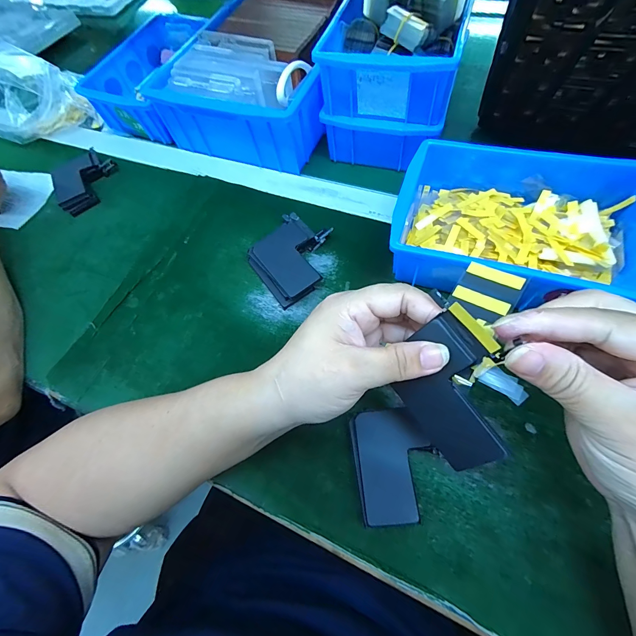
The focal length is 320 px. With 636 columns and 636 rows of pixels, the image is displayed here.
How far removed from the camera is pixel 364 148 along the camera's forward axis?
1.226 ft

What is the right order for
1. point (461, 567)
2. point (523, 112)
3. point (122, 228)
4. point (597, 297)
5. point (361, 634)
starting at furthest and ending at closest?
point (122, 228) > point (523, 112) > point (361, 634) > point (461, 567) > point (597, 297)

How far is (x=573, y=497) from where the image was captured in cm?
23.0

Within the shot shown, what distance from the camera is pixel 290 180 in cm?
39.5

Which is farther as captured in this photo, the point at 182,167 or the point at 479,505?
the point at 182,167

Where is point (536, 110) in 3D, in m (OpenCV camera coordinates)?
(0.234, -0.223, 0.342)

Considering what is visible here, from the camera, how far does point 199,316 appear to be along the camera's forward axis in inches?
12.96

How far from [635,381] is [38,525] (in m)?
0.335

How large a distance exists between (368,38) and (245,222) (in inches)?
8.89

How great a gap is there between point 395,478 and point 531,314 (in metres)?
0.154

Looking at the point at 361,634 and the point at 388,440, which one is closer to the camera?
the point at 388,440

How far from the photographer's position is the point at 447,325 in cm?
17.0

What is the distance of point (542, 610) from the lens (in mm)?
211

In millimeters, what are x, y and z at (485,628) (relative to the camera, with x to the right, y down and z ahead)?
(106, 196, 208)

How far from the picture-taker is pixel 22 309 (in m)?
0.348

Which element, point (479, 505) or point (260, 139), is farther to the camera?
point (260, 139)

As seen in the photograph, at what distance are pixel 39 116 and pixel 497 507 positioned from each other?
2.405 feet

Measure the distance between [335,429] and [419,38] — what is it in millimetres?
359

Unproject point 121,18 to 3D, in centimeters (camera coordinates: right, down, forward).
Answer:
(-44.0, -67.4, 70.7)

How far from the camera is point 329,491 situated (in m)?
0.251

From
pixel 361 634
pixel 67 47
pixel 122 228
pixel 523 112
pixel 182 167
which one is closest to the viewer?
pixel 361 634

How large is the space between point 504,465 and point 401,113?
13.10 inches

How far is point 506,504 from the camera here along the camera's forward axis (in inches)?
9.24
